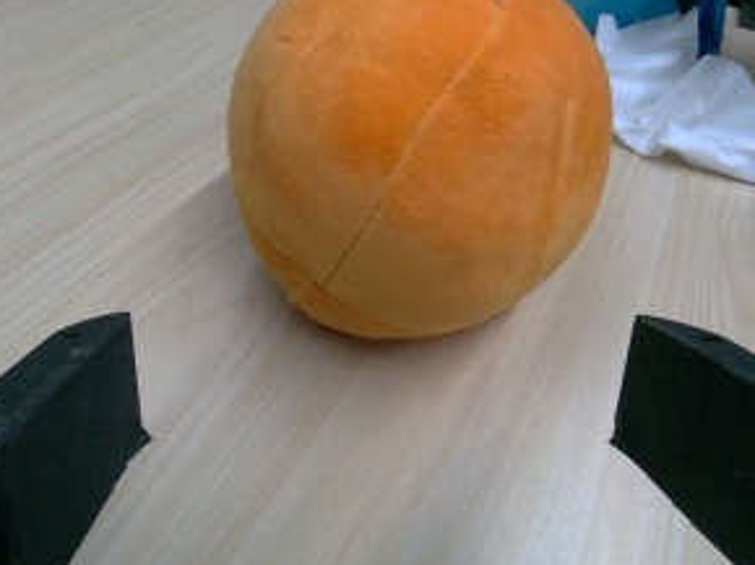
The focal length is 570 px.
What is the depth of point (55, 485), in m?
0.068
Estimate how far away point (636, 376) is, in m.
0.088
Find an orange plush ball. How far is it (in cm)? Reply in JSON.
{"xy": [420, 152], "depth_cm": 13.8}
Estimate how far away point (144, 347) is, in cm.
19.3
